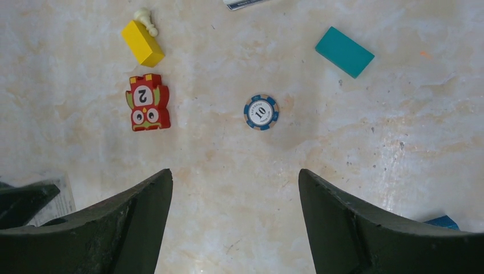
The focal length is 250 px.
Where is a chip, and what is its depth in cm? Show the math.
Pixel: (261, 109)
Opposite edges: (243, 112), (278, 112)
Apparent size = 278 - 243 = 35 px
True size ≈ 4.0 cm
Depth = focal length * true size / apparent size = 250 * 4.0 / 35 = 28.6 cm
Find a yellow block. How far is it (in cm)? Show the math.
Pixel: (145, 48)
Opposite edges: (131, 50), (152, 37)
Apparent size = sqrt((152 - 131)^2 + (50 - 37)^2) = 25 px
True size ≈ 3.0 cm
Depth = focal length * true size / apparent size = 250 * 3.0 / 25 = 30.0 cm
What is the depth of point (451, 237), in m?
0.04
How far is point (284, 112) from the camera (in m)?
0.27
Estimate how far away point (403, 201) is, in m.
0.24
